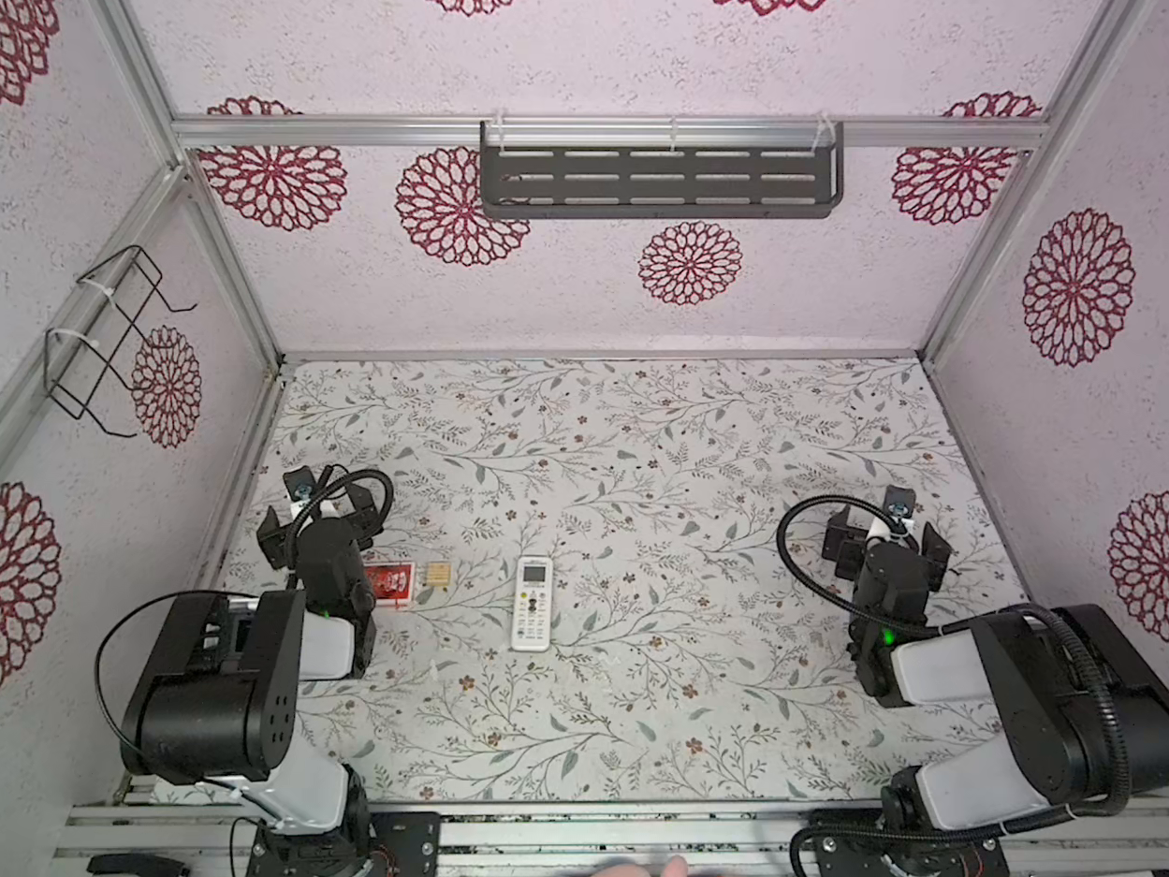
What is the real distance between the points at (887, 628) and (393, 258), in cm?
87.8
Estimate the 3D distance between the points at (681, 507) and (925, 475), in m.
0.388
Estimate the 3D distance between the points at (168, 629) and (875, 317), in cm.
115.3
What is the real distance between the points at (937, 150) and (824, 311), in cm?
31.0
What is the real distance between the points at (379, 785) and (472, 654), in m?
0.179
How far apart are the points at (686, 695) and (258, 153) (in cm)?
93.3
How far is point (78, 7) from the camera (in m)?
0.793
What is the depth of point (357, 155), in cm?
99.1
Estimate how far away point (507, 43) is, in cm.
87.8
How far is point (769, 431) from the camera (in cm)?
113.0
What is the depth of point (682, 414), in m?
1.153
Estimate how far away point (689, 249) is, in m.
1.129
